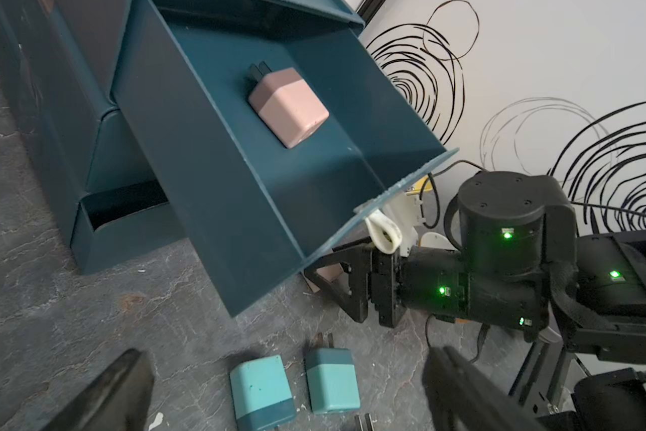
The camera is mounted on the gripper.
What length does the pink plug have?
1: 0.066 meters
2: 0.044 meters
1: 0.066 meters
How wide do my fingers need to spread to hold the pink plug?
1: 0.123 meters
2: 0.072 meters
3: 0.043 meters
3: 0.043 meters
